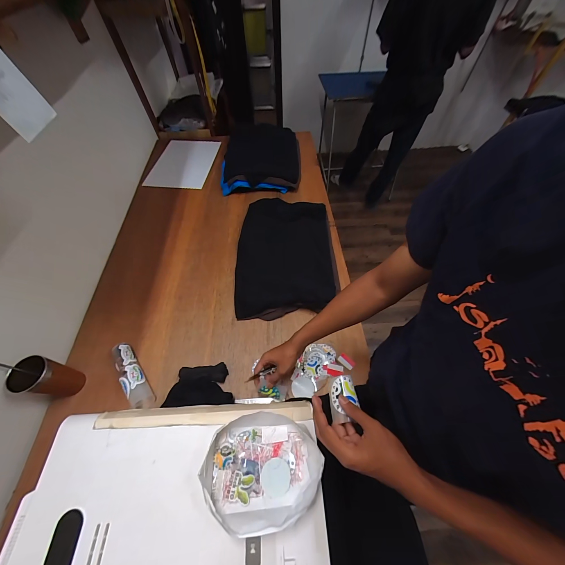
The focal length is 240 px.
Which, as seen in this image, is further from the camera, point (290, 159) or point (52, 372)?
point (290, 159)

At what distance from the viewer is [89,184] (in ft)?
3.005

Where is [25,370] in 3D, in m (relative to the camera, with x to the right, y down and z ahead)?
(-0.611, 0.210, 0.566)

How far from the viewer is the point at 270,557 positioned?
37.5cm

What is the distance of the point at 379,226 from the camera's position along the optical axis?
211.1cm

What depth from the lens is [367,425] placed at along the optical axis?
1.190ft

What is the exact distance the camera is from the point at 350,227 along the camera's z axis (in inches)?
81.26

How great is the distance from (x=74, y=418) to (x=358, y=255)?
186.3 cm

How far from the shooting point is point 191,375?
642mm

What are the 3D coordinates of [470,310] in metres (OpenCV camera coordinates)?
(0.224, 0.033, 0.283)

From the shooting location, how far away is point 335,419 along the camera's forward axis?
1.310 ft

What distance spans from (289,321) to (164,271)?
0.498 m

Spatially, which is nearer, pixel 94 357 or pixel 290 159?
pixel 94 357

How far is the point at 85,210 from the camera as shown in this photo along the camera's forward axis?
0.932m

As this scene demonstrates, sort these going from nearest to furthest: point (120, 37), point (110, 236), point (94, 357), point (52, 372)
point (52, 372) < point (94, 357) < point (110, 236) < point (120, 37)

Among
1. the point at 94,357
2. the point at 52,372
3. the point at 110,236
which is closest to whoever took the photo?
the point at 52,372

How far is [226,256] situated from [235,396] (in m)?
0.497

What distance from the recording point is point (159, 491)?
0.419 metres

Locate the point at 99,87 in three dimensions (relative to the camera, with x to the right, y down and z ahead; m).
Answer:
(-0.815, -0.872, 1.060)

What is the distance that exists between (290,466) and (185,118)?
166.1 centimetres

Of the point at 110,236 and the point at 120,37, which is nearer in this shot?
the point at 110,236

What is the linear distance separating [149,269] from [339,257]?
2.378 feet

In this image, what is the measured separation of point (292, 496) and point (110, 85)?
1654 mm
